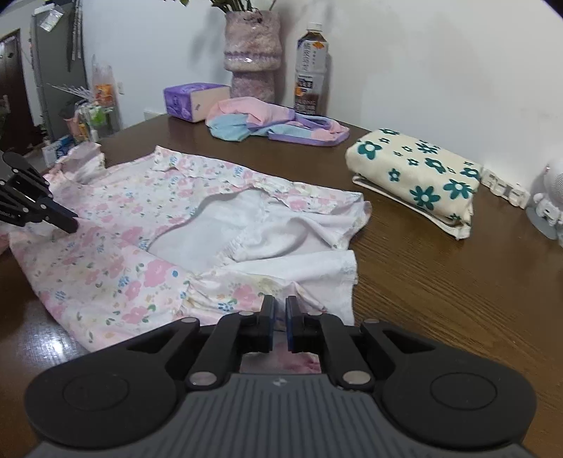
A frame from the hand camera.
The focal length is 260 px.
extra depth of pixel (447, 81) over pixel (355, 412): 29.4 cm
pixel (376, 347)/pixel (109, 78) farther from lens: Pixel (109, 78)
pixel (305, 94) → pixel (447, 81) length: 28.3 cm
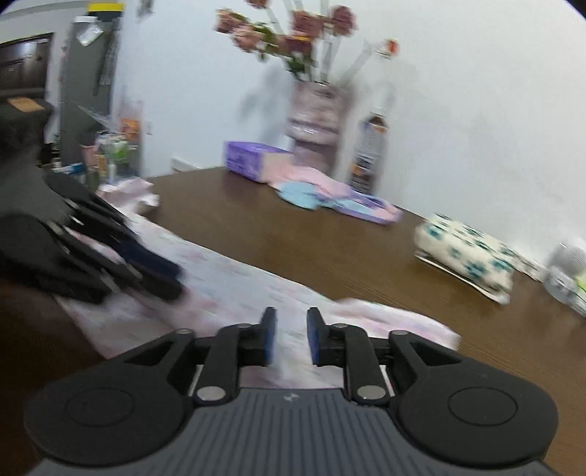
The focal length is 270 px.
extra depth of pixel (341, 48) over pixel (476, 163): 10.7 cm
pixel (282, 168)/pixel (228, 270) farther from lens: Pixel (282, 168)
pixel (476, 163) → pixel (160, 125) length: 153.1 cm
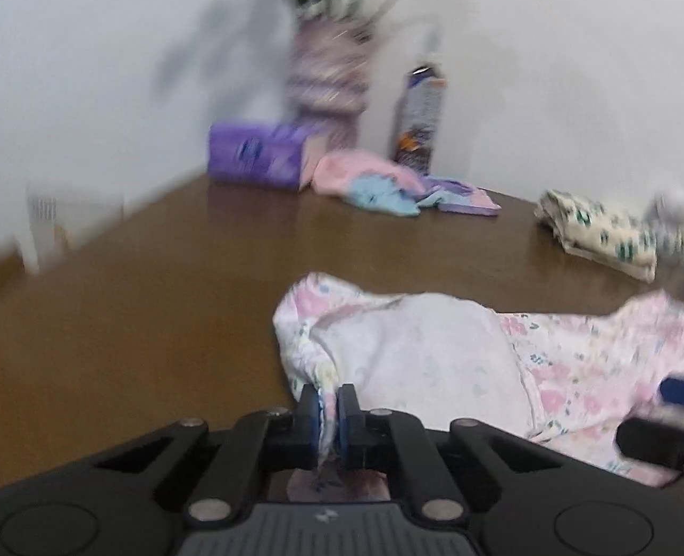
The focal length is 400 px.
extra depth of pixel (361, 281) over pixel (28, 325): 10.4 cm
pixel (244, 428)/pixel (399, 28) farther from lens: Pixel (399, 28)
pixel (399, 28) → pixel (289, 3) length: 20.2 cm
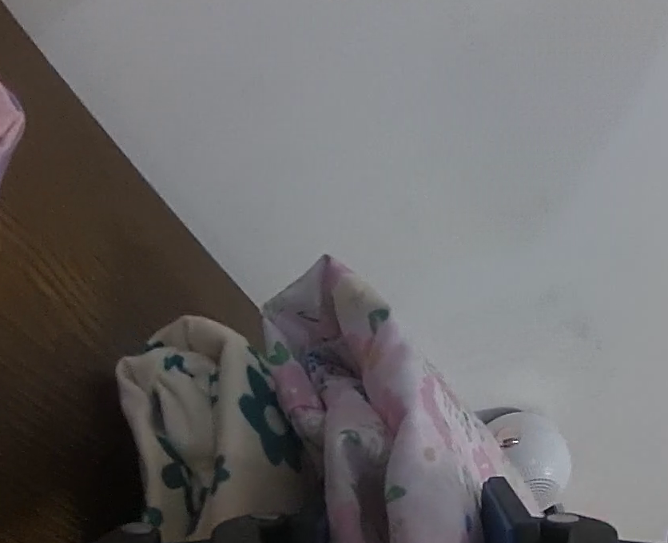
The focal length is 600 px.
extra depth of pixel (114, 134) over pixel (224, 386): 11.5 cm
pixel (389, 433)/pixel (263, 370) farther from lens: Pixel (263, 370)
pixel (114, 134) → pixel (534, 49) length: 20.1 cm
